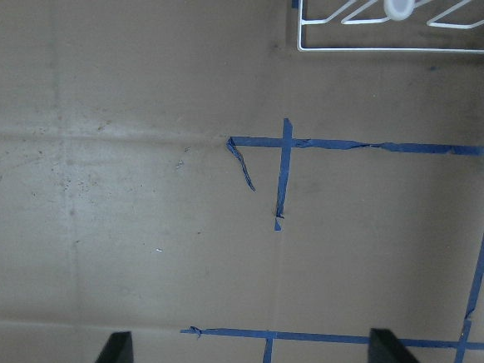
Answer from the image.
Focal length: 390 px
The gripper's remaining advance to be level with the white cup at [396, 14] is 3.8 in.
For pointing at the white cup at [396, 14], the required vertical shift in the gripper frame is up.
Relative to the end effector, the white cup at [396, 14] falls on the right.
